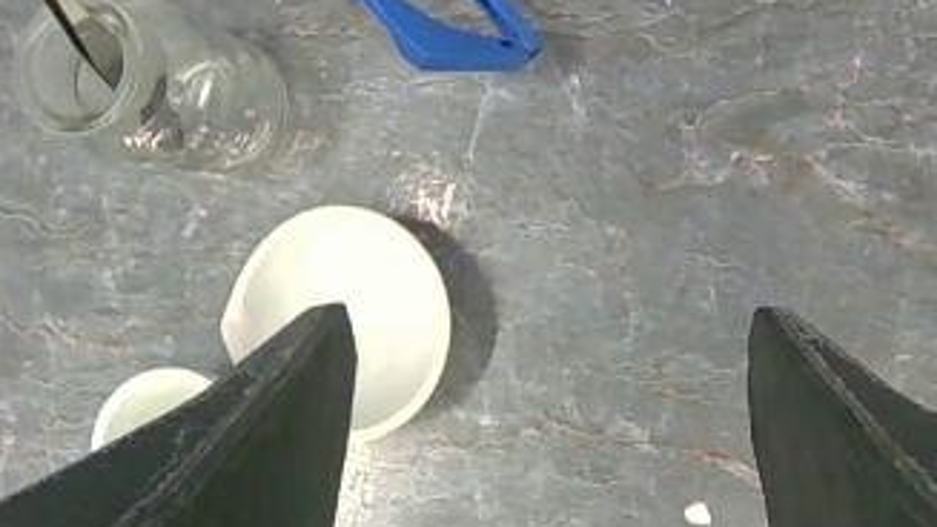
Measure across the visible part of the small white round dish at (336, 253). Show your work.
Actual span ≈ 6.4 cm
Opposite edges: (253, 252), (442, 371)
Span in the image = √((442 − 253)² + (371 − 252)²) = 223 px
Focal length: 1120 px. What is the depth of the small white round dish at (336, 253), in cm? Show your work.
Distance = focal length × actual span / span in the image = 1120 × 6.4 / 223 = 32.1 cm
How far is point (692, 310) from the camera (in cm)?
31.9
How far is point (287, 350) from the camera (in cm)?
12.4
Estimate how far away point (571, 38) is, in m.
0.332
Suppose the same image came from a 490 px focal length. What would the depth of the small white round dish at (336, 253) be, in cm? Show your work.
Distance = focal length × actual span / span in the image = 490 × 6.4 / 223 = 14.1 cm
